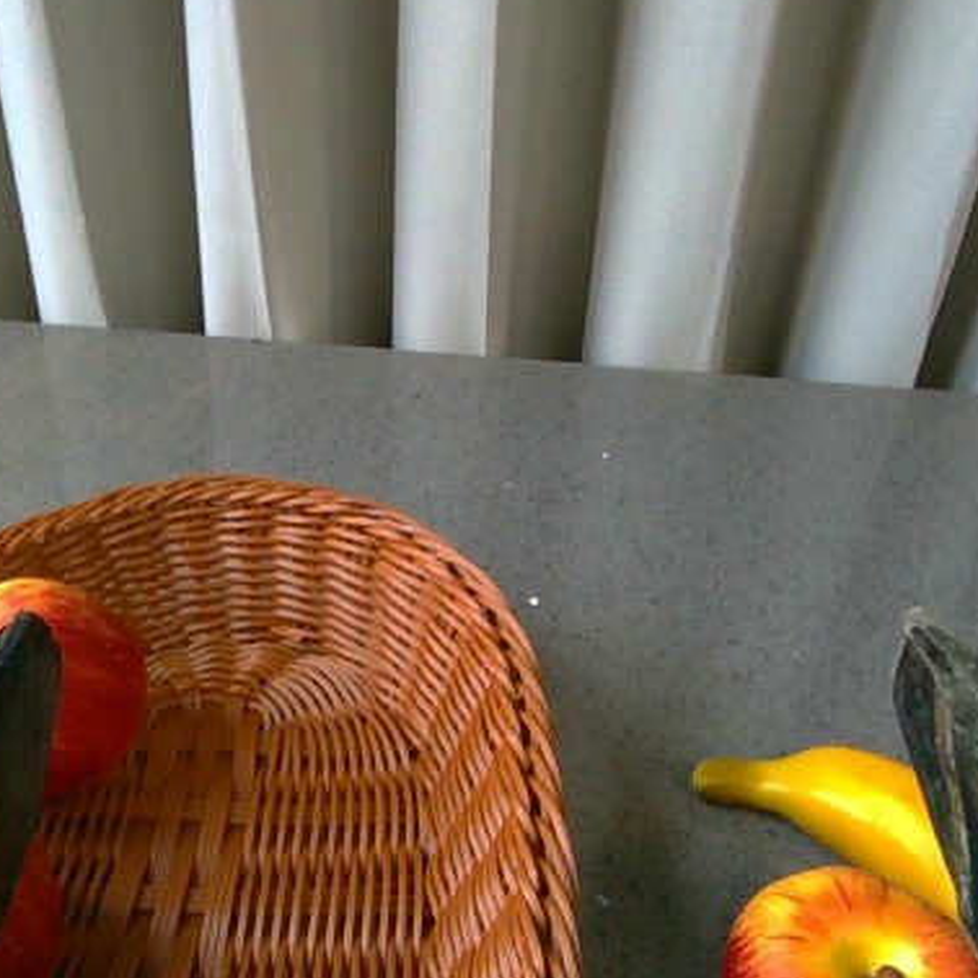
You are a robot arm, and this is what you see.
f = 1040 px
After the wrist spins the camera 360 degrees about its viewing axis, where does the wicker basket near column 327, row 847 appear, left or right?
left

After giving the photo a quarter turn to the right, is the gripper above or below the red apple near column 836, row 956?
above

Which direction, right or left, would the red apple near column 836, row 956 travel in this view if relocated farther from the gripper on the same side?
right

